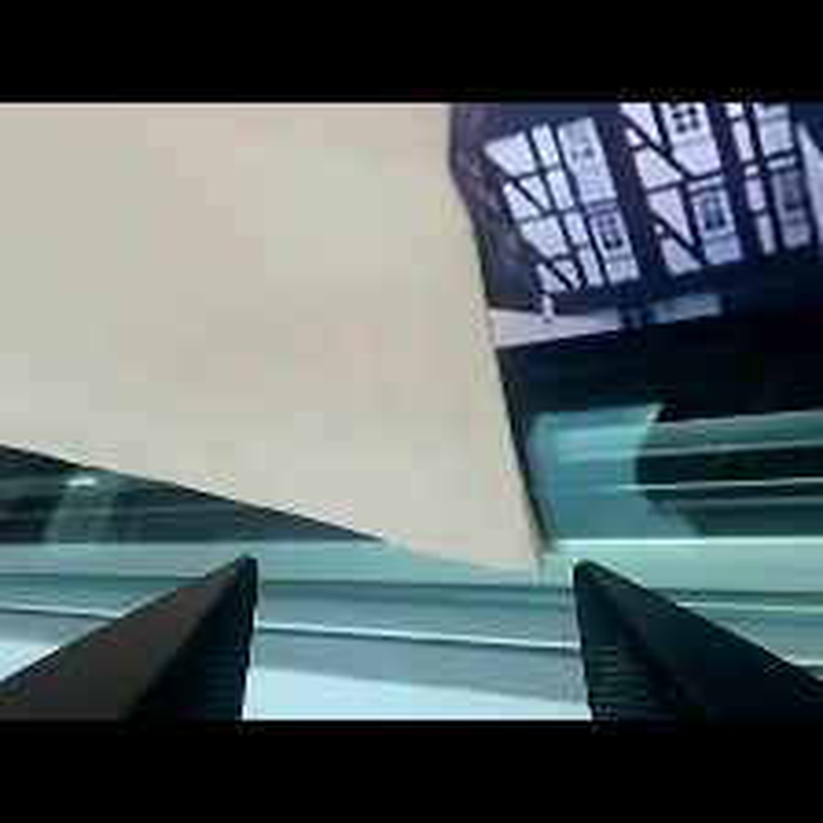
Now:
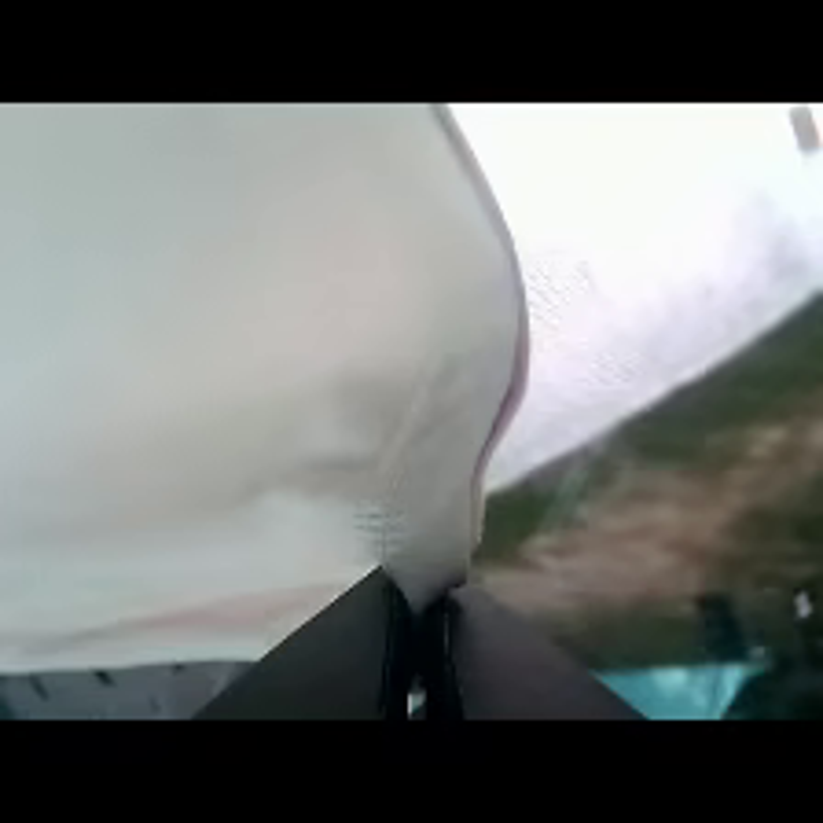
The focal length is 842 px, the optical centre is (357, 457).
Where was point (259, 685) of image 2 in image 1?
on the gripper
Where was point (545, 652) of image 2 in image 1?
on the gripper
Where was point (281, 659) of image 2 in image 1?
on the gripper
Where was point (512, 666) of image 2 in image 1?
on the gripper
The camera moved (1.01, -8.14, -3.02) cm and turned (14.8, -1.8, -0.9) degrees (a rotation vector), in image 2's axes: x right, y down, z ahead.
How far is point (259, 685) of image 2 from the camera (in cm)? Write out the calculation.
Same point in image 1: it moves with the camera, so can't triangulate
Estimated depth ≈ 10.9 cm
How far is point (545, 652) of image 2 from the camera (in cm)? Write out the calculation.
Same point in image 1: it moves with the camera, so can't triangulate
Estimated depth ≈ 12.3 cm
